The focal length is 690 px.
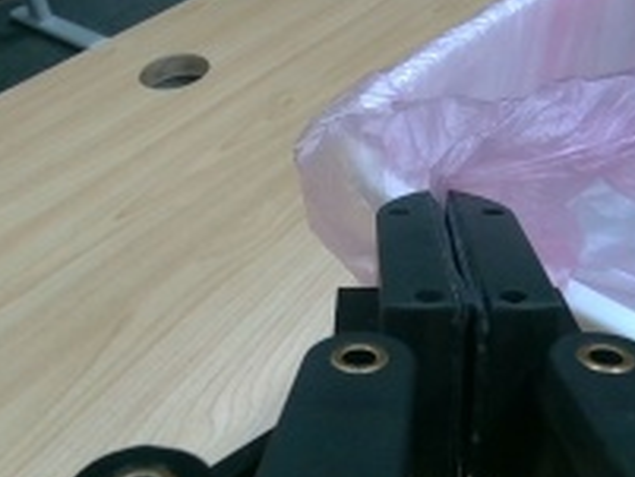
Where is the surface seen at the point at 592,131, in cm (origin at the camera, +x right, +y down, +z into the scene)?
(6.2, -2.4, 15.0)

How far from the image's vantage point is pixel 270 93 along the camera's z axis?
0.459 metres

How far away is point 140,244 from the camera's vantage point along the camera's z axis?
0.362 m

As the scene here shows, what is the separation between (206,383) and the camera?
0.962 ft

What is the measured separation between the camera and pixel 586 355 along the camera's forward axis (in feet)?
0.238

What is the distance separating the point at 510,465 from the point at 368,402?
0.029 m

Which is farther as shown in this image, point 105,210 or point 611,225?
point 105,210

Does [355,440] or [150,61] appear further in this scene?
[150,61]

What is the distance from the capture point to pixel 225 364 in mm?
299

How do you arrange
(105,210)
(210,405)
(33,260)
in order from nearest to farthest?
(210,405) → (33,260) → (105,210)

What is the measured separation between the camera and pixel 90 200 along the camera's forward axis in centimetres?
39.5

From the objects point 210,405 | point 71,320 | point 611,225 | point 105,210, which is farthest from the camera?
point 105,210

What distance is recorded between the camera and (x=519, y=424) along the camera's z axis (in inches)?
3.26

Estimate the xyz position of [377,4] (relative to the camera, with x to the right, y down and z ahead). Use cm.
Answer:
(4.9, -18.6, 54.4)

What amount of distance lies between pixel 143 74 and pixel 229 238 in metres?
0.196

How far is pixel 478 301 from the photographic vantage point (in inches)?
3.27

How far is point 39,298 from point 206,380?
10.4 cm

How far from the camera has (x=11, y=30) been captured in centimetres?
208.4

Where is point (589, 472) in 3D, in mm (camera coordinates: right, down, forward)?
(26, 22, 63)

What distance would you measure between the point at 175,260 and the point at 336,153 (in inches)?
9.15

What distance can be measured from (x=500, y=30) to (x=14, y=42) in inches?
83.31

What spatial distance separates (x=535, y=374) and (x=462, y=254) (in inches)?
0.84

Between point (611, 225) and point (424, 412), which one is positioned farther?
point (611, 225)
